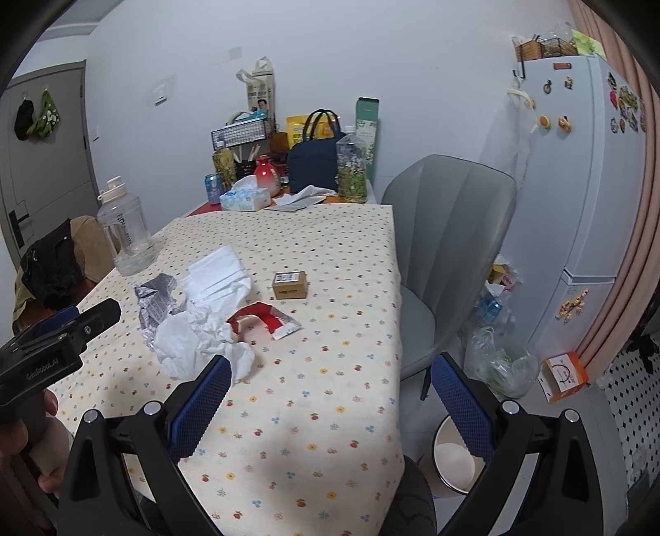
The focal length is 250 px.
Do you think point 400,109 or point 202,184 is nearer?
point 400,109

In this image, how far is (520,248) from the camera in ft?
3.14

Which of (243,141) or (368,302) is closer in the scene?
(368,302)

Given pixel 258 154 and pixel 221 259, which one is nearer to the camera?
pixel 221 259

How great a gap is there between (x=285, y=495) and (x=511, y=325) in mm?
1240

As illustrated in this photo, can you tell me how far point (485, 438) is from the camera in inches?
2.28

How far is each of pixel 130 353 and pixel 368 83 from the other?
1189 millimetres

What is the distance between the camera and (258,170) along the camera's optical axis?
0.78 metres

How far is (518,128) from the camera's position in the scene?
0.76 m

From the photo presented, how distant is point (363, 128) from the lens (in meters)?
0.89

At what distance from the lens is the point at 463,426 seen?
73 millimetres

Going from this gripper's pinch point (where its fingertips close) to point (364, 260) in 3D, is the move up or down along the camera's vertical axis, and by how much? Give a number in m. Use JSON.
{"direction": "up", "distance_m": 0.076}

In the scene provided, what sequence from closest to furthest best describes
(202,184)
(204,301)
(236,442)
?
(236,442), (204,301), (202,184)

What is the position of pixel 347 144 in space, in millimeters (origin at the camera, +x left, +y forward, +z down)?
(-48, 636, -388)

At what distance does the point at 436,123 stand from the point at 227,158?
2.941 feet

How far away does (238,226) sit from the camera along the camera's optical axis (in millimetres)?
626

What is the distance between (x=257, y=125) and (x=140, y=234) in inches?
26.71

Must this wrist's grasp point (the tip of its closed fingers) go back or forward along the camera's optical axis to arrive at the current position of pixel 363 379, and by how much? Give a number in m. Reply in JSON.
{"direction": "forward", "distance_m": 0.124}

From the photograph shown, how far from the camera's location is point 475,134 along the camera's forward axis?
0.87 metres

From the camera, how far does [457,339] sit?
1194 mm

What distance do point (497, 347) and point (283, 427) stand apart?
1.01m

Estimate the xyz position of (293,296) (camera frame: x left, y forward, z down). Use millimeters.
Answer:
(53, 368, 20)

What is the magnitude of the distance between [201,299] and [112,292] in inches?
12.79

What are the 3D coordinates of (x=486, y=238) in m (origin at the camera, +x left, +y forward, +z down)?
(-0.354, 0.491, -0.101)

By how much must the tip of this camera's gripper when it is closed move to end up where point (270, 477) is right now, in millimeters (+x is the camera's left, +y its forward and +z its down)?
(53, 39, 133)

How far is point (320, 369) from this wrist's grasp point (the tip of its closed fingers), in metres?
0.15

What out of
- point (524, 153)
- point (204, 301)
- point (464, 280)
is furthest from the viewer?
point (524, 153)
